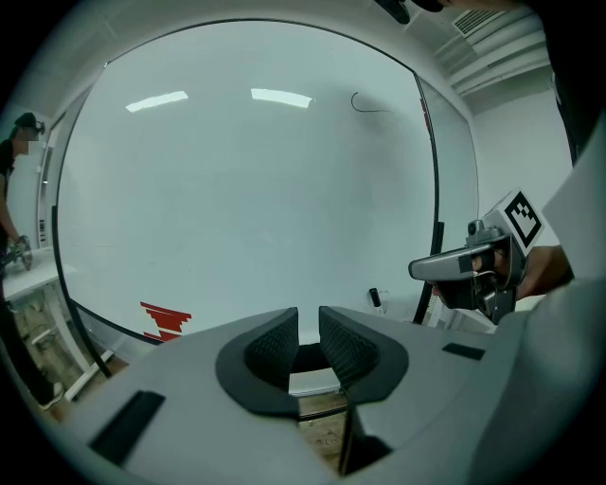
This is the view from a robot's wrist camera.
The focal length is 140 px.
<question>camera to the small dark stub located at column 375, row 297 distance pls
Report lengths in centimeters.</question>
<answer>Roughly 28.0 cm.</answer>
<question>Looking at this photo, what's the depth of the point at column 403, row 146 in centimeters?</question>
<answer>Roughly 26.1 cm.</answer>
<question>how far away is the point at column 410, row 206 from the camera in this shot
Report lengths in centimeters.</question>
<answer>Roughly 28.5 cm.</answer>
<question>what depth is the point at column 397, row 178 at
Report lengths in centimeters.</question>
<answer>Roughly 26.7 cm.</answer>
<question>Give me the depth of the point at column 273, row 147. Report lengths in centimeters.</question>
<answer>Roughly 20.7 cm.</answer>
<question>How far away from the viewer does the point at column 311, row 277 sit in centimeters?</question>
<answer>Roughly 25.1 cm.</answer>
<question>how far away is the point at column 239, row 290 from the camera in this shot
Report lengths in centimeters.</question>
<answer>Roughly 22.6 cm.</answer>
<question>Report the depth value at the point at column 227, row 267. Report lengths in centimeters.</question>
<answer>Roughly 21.7 cm.</answer>
